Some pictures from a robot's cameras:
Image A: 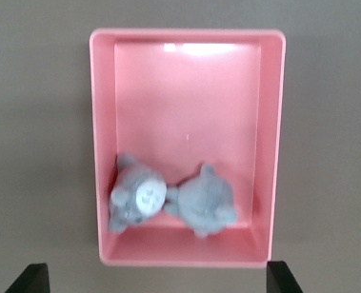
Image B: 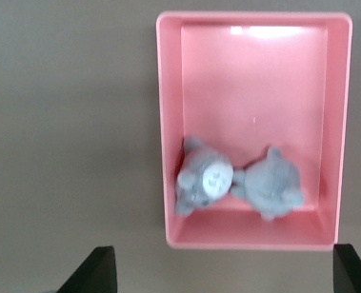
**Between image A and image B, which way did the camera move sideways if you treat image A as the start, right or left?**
left

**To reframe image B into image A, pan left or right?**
right

